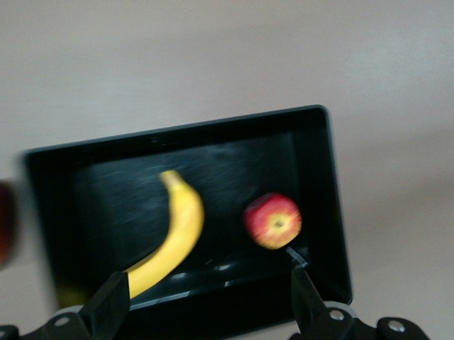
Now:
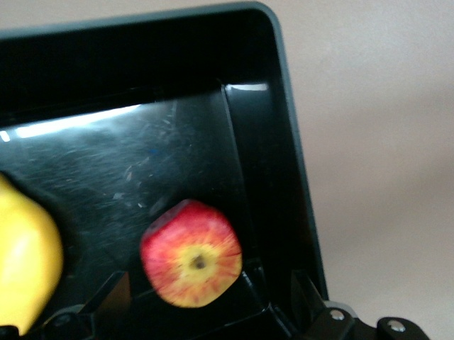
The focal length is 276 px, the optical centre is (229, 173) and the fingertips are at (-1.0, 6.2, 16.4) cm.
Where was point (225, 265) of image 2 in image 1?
[293, 226]
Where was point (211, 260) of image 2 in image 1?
[286, 222]
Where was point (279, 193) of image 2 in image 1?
[323, 191]
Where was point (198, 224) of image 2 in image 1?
[281, 204]
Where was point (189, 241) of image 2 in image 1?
[276, 212]
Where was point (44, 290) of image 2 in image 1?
[198, 234]
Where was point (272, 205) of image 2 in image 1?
[318, 198]
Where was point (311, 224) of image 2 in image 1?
[339, 212]
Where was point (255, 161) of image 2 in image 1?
[308, 174]
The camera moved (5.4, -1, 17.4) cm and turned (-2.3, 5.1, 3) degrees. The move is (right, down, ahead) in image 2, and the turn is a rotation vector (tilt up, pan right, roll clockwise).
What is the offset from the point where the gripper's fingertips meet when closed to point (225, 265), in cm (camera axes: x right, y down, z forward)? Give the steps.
In image 1: (293, 226)
Lens distortion: small
Corrected for the turn = (293, 226) rotated by (2.3, -5.1, -3) degrees = (270, 211)
Parallax in y = 211 - 265 = -54 px
Pixels from centre = 211 - 173 = 38 px
Depth = (focal length * move down - pixels from centre * move ahead) / parallax = (276 * (-1) - 38 * 17.4) / (-54) = (-276 - 661.2) / (-54) = -937.2 / (-54) = 17.4 cm
Right of the camera = (x - centre x) * depth / focal length = (225 - 229) * 17.4 / 276 = -0.3 cm
Down from the camera = (y - centre y) * depth / focal length = (265 - 173) * 17.4 / 276 = 5.8 cm
Offset = (right, down, depth) - fingertips = (-0.3, 5.8, 17.4) - (-1.0, 6.2, 16.4) = (0.7, -0.4, 1.0) cm
Between the fingers? maybe
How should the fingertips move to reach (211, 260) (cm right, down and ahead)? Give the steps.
In image 1: (286, 222)
Lens distortion: small
Corrected for the turn = (286, 222) rotated by (2.3, -5.1, -3) degrees = (263, 208)
Parallax in x = 263 - 211 = 52 px
Pixels from centre = 263 - 229 = 34 px
Depth = (focal length * move right - pixels from centre * move ahead) / parallax = (276 * 5.4 - 34 * 17.4) / 52 = (1490.4 - 591.6) / 52 = 898.8 / 52 = 17.3 cm
Right of the camera = (x - centre x) * depth / focal length = (211 - 229) * 17.3 / 276 = -1.1 cm
Down from the camera = (y - centre y) * depth / focal length = (260 - 173) * 17.3 / 276 = 5.5 cm
Offset = (right, down, depth) - fingertips = (-1.1, 5.5, 17.3) - (-1.0, 6.2, 16.4) = (-0.1, -0.7, 0.9) cm
Between the fingers? maybe
